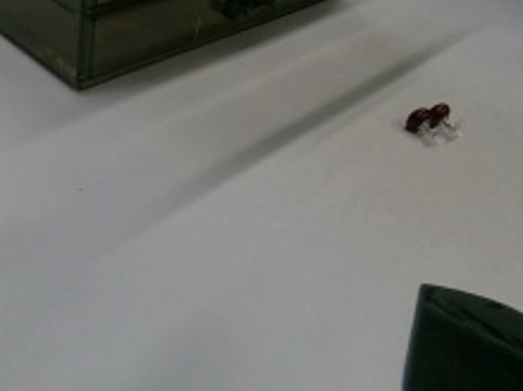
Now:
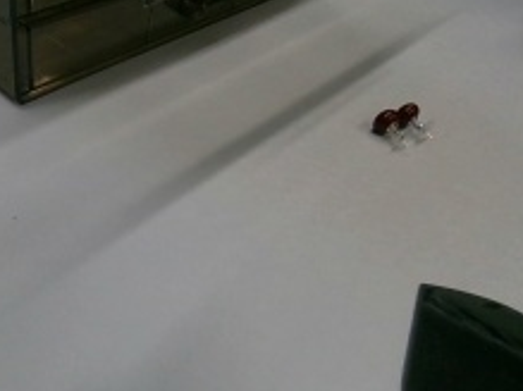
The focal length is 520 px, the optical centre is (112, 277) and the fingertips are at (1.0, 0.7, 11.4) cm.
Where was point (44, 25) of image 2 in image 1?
[108, 16]
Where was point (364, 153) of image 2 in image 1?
[396, 149]
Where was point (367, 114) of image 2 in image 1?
[401, 112]
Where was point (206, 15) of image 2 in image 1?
[249, 18]
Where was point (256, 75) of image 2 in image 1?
[296, 74]
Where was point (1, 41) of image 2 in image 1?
[67, 31]
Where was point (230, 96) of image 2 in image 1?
[272, 92]
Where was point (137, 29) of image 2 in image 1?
[187, 28]
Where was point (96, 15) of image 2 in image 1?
[154, 11]
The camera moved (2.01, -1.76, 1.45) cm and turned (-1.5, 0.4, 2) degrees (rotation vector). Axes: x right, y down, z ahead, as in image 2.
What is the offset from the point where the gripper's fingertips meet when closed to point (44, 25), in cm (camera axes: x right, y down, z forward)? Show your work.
Same point in image 1: (108, 16)
Lens distortion: small
Corrected for the turn = (108, 16) rotated by (1.5, -0.4, -2) degrees = (95, -1)
Disparity in x = 95 − 44 = 51 px
Pixels from centre = 95 − 112 = -17 px
Depth = (focal length × move right − pixels from centre × move ahead) / disparity = (520 × 2.01 − (-17) × 1.45) / 51 = (1045.2 − (-24.65)) / 51 = 1069.85 / 51 = 21.0 cm
Right of the camera = (x − centre x) × depth / focal length = (44 − 112) × 21.0 / 520 = -2.7 cm
Down from the camera = (y − centre y) × depth / focal length = (25 − 277) × 21.0 / 520 = -10.2 cm
Offset = (right, down, depth) − fingertips = (-2.7, -10.2, 21.0) − (1.0, 0.7, 11.4) = (-3.7, -10.9, 9.6) cm
If I closed now, would that point be between the fingertips? no
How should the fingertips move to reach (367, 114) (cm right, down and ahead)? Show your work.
Same point in image 1: (401, 112)
Lens distortion: small
Corrected for the turn = (401, 112) rotated by (1.5, -0.4, -2) degrees = (393, 88)
Disparity in x = 393 − 367 = 26 px
Pixels from centre = 393 − 112 = 281 px
Depth = (focal length × move right − pixels from centre × move ahead) / disparity = (520 × 2.01 − 281 × 1.45) / 26 = (1045.2 − 407.45) / 26 = 637.75 / 26 = 24.5 cm
Right of the camera = (x − centre x) × depth / focal length = (367 − 112) × 24.5 / 520 = 12.0 cm
Down from the camera = (y − centre y) × depth / focal length = (114 − 277) × 24.5 / 520 = -7.7 cm
Offset = (right, down, depth) − fingertips = (12.0, -7.7, 24.5) − (1.0, 0.7, 11.4) = (11.0, -8.4, 13.1) cm
If I closed now, would that point be between the fingertips? no
